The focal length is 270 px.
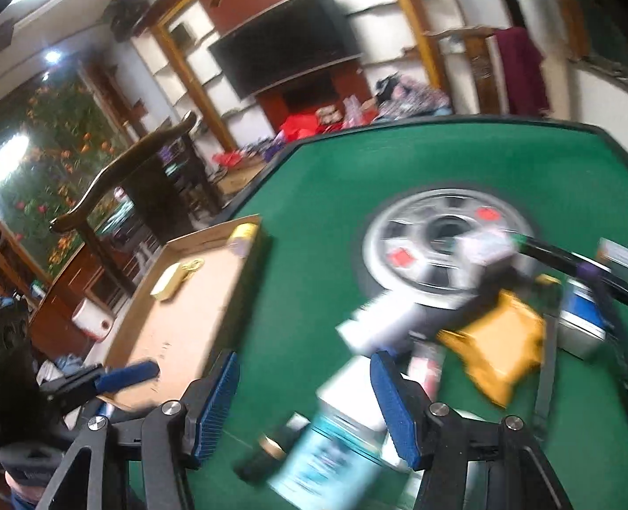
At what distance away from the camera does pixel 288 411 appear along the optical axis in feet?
0.649

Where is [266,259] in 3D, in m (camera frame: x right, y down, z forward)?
(-0.065, 0.006, 0.369)

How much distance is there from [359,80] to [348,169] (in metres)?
1.908

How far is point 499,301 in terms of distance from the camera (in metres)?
0.183

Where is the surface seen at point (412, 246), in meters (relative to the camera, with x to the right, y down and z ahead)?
(0.106, -0.011, 0.281)

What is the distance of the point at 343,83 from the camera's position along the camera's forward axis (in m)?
1.929

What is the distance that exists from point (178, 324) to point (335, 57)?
7.134 feet

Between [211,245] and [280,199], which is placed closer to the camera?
[211,245]

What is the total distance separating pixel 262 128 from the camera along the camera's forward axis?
254.8 centimetres

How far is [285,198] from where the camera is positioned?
493 millimetres

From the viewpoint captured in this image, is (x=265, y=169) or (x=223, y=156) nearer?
(x=265, y=169)

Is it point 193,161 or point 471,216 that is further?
point 193,161

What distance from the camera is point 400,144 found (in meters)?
0.490

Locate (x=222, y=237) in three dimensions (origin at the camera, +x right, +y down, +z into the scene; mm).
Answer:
(-147, -30, 419)

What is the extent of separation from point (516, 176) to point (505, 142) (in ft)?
0.451

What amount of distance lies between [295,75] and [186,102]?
1.360 meters

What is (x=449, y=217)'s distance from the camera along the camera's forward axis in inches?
11.49

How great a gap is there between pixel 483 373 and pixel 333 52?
2.257m

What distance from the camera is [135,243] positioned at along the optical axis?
55.27 inches

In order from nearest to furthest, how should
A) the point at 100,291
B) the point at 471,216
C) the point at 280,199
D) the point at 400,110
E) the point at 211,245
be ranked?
the point at 471,216 → the point at 211,245 → the point at 280,199 → the point at 400,110 → the point at 100,291

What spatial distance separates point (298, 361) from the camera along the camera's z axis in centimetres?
23.2

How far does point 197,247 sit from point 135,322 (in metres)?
0.167

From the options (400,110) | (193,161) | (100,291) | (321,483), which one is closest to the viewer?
(321,483)
